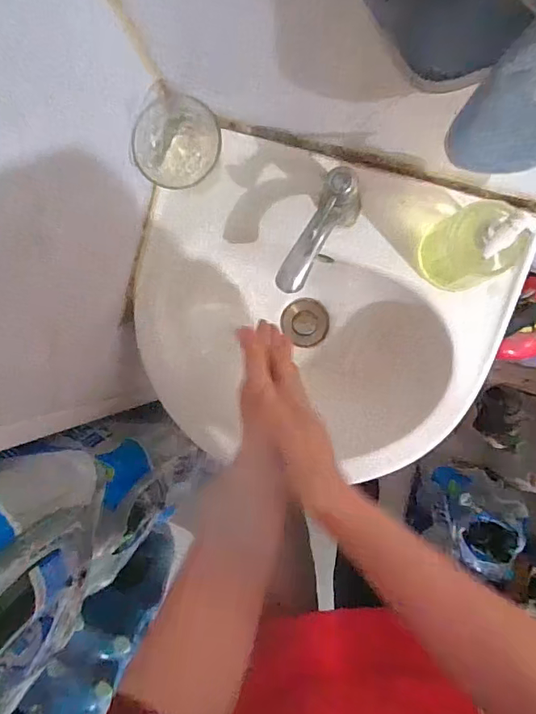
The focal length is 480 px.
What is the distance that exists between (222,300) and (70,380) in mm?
214

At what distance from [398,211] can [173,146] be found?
0.250 m

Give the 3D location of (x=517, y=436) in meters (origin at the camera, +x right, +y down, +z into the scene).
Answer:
(0.527, 0.169, 1.040)

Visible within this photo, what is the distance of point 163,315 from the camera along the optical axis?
22.39 inches

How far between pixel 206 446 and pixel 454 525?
0.683m

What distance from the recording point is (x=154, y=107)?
18.60 inches

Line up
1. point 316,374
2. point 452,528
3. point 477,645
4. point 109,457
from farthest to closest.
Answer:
point 452,528
point 316,374
point 109,457
point 477,645

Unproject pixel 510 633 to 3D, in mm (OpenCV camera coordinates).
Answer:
(171, 196, 346)

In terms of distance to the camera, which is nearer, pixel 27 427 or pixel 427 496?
pixel 27 427

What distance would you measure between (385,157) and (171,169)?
0.732ft

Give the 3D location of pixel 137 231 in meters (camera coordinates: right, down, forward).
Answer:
(-0.145, -0.139, 0.526)

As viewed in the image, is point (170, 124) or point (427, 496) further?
point (427, 496)

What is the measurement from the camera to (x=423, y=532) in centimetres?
105.3

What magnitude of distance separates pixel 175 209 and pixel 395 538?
16.00 inches

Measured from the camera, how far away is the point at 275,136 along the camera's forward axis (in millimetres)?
521

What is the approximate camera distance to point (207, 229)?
55.8cm

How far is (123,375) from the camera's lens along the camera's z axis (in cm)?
60.1

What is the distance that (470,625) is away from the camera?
359 mm

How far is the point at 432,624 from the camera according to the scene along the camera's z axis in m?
0.372

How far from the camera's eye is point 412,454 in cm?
53.6

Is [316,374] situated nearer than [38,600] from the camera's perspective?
No

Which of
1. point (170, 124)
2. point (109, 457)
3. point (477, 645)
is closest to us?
point (477, 645)

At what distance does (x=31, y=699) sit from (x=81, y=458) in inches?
17.99
